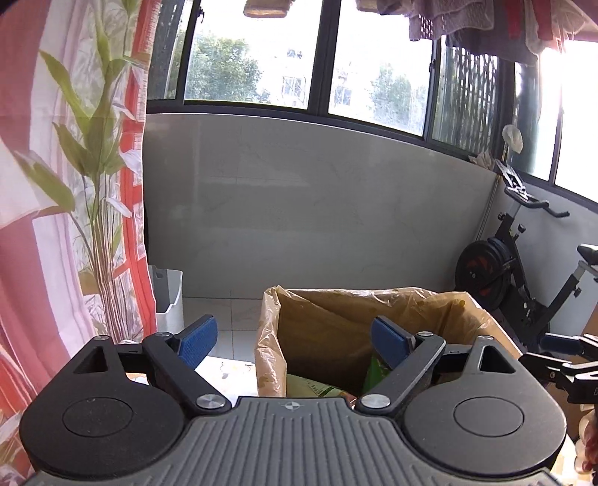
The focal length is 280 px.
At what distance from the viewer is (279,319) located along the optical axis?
1.148 feet

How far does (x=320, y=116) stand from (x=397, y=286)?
118.8cm

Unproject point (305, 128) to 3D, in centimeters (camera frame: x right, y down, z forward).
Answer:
(6.3, -60.7, 127.1)

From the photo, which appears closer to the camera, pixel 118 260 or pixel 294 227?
pixel 118 260

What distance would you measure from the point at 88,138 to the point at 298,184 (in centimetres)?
111.1

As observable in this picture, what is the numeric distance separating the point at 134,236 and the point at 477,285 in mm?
1823

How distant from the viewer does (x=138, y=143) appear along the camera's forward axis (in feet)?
1.81

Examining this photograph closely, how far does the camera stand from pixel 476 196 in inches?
64.02

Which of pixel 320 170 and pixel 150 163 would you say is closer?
pixel 150 163

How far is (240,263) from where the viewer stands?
1510 millimetres

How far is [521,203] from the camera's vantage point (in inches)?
41.80

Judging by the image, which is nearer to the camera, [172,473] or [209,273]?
[172,473]

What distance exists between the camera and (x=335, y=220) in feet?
4.94

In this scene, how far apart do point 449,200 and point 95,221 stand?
1.84 metres

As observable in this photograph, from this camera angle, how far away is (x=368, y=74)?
133.5 cm

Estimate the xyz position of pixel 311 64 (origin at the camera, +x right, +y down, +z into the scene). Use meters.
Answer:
(0.102, -1.021, 1.263)

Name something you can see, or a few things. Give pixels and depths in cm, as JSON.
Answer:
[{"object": "printed plant", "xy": [95, 146], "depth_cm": 37.7}, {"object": "exercise bike", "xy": [504, 262], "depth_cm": 130.2}, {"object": "white bin", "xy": [168, 295], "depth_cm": 102.6}]

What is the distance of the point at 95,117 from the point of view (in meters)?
0.35
